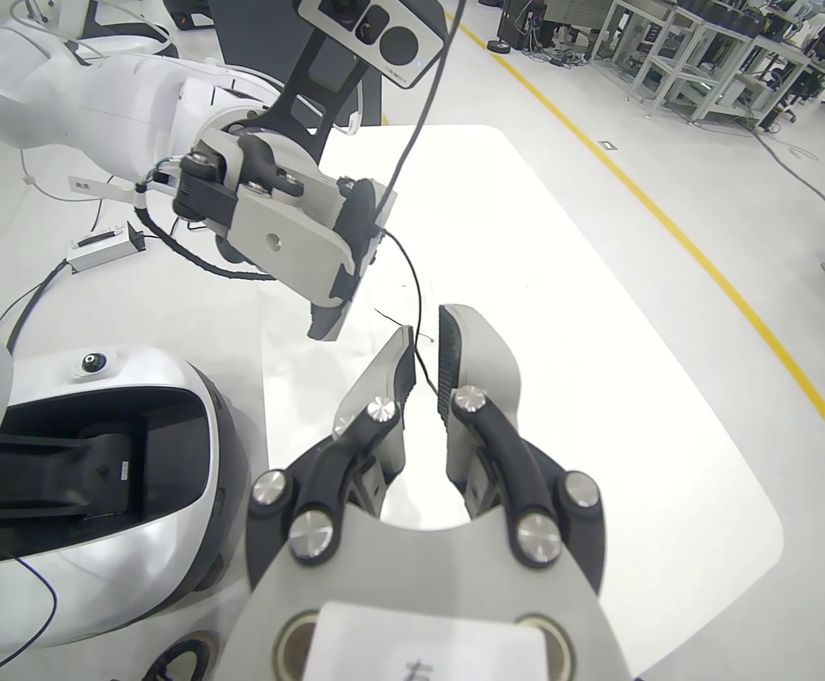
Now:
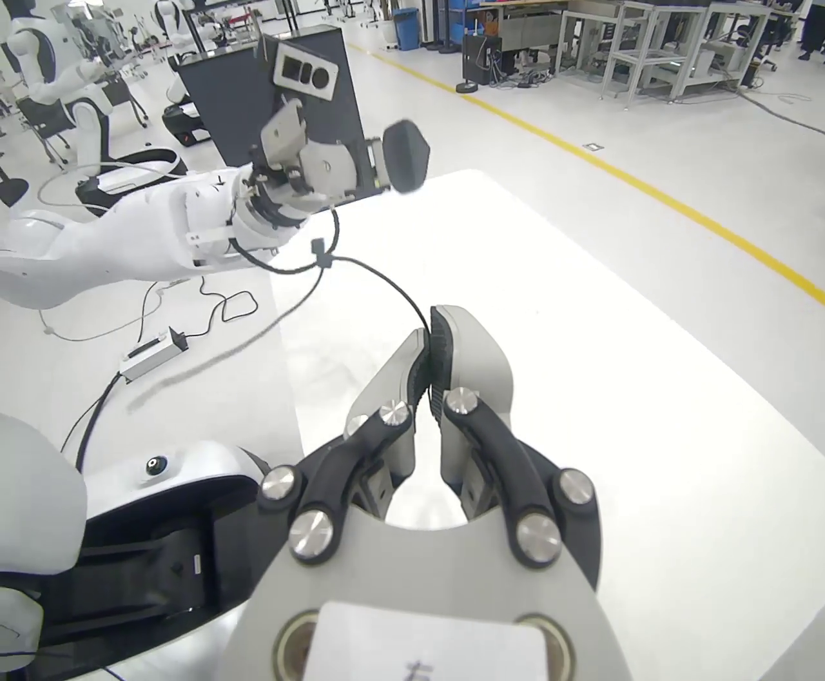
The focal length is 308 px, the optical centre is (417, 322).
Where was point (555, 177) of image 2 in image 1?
[563, 166]
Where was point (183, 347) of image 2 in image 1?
[140, 247]
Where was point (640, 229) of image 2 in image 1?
[628, 239]
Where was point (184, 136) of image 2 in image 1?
[181, 17]
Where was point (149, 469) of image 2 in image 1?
[86, 365]
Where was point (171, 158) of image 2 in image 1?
[162, 38]
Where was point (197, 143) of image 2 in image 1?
[194, 29]
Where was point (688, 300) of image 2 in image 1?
[652, 315]
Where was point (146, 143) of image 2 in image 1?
[139, 15]
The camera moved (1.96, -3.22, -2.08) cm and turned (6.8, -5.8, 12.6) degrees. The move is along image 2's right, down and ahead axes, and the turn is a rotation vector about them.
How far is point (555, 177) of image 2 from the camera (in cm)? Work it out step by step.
In image 1: (563, 166)
Lens distortion: small
Corrected for the turn = (563, 166) rotated by (-6.8, 5.8, -12.6) degrees = (559, 173)
Parallax in x = 559 - 555 = 4 px, too small to triangulate
Estimated depth ≈ 227.0 cm
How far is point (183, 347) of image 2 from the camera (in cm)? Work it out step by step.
In image 1: (140, 247)
Lens distortion: too large to triangulate
Estimated depth ≈ 144.9 cm
